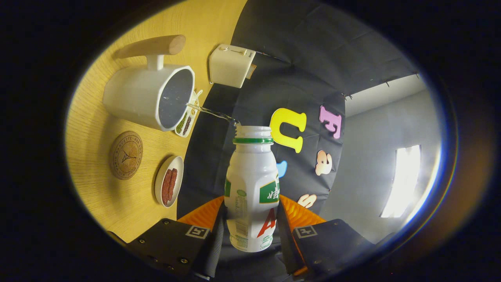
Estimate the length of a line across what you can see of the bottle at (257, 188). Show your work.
True size ~ 4.9 cm
Edge pixels: (224, 187), (279, 190)
Size in the image = sqrt((279 - 224)**2 + (190 - 187)**2) = 55 px
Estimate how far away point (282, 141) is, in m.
0.91
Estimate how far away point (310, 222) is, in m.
0.08
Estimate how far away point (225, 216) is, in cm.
10.9
